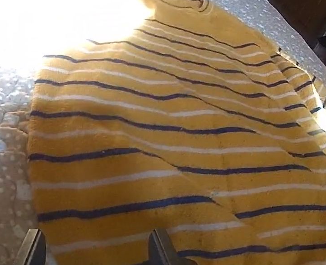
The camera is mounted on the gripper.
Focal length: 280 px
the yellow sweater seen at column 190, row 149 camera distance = 23.9 centimeters
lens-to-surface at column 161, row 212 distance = 18.3 centimeters
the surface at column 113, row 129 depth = 21.8 centimeters
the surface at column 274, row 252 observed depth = 20.2 centimeters
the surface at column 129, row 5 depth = 41.4 centimeters
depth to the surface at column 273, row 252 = 20.2 centimeters
